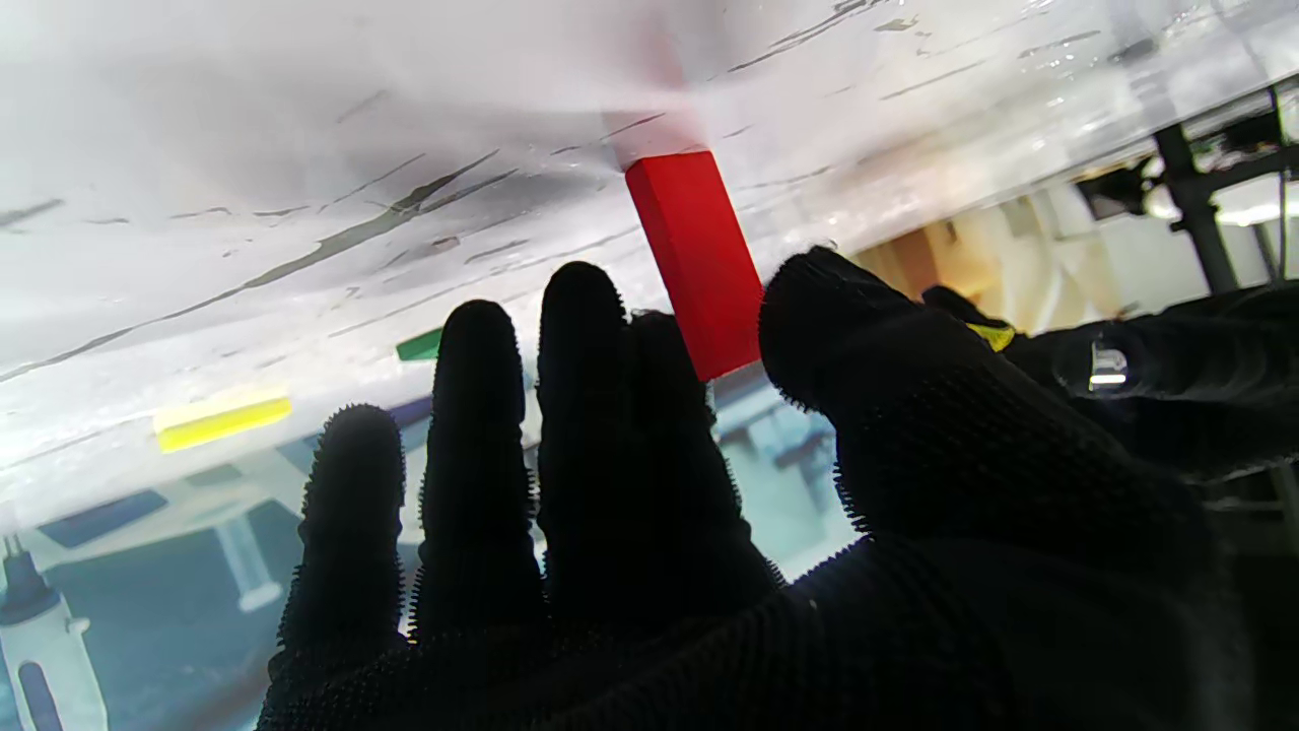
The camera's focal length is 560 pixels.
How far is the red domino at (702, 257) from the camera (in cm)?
10.0
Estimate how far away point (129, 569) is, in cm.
53.7
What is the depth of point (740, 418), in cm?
97.1
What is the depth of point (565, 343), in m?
0.101
